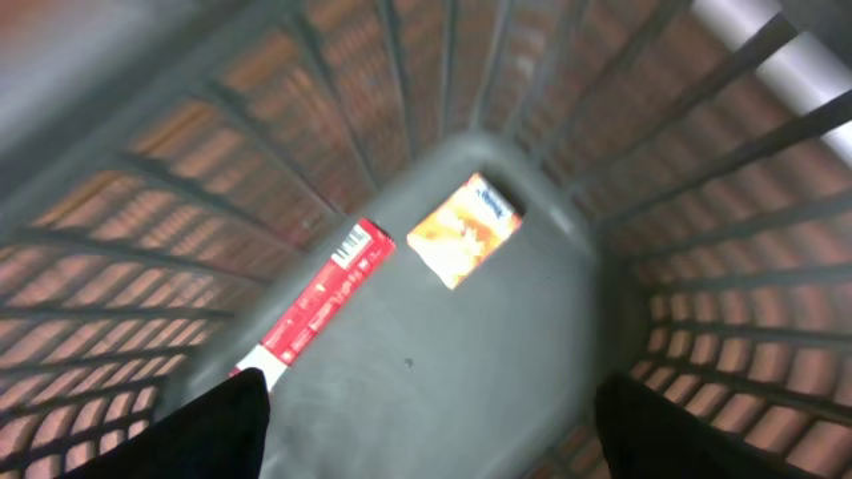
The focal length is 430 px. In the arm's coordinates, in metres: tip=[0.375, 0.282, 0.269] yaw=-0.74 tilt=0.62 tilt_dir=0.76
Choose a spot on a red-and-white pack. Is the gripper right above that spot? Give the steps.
Red-and-white pack: pixel (368, 246)
Spot straight below the gripper: (413, 332)
Gap right in the image ≈ -0.037 m
Gap up in the image ≈ 0.067 m
Image right, in the arm's axes = (cos(yaw), sin(yaw)) = (cos(-0.74), sin(-0.74)) = (0.738, -0.674)
Image up, in the arm's axes = (-sin(yaw), cos(yaw)) = (0.674, 0.738)
Move = gap right × image right + gap up × image up = -0.037 × (0.738, -0.674) + 0.067 × (0.674, 0.738) = (0.018, 0.074) m
Goal = tip + move = (0.375, 0.282) + (0.018, 0.074) = (0.393, 0.356) m
Distance to move = √(0.018² + 0.074²) = 0.076 m
Lined up (within 0.02 m)? 0.076 ≥ 0.02, so no
